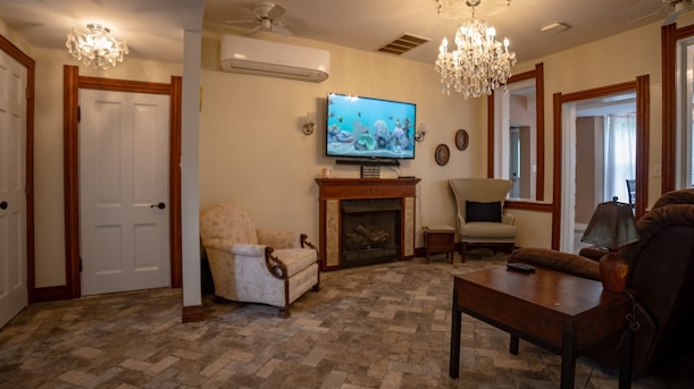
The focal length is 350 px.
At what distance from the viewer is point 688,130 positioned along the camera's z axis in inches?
144

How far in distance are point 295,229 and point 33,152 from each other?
260 cm

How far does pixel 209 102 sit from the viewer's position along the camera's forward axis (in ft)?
12.3

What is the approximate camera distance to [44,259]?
3196mm

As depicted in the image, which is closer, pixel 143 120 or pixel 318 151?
pixel 143 120

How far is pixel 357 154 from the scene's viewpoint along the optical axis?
14.8ft

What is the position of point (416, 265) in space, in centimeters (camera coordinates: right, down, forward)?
(91, 94, 462)

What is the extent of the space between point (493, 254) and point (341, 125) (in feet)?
9.74

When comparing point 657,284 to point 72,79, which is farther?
point 72,79

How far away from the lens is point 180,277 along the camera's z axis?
3.64 meters

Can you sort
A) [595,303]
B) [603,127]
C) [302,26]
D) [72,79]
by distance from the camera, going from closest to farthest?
[595,303] < [72,79] < [302,26] < [603,127]

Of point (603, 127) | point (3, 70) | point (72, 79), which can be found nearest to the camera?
point (3, 70)

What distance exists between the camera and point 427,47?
455 cm

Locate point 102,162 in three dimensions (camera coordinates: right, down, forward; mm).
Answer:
(-2367, -308, 3366)

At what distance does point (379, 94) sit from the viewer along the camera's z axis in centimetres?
480

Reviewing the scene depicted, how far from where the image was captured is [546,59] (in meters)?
4.88

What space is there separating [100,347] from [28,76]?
239 centimetres

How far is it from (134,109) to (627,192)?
8.70m

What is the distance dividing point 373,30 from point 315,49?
0.71 m

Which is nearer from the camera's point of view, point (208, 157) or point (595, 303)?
point (595, 303)

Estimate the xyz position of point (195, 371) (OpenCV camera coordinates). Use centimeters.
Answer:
(-92, 107, 212)

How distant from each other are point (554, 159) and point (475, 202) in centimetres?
117

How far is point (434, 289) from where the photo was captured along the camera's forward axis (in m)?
3.67
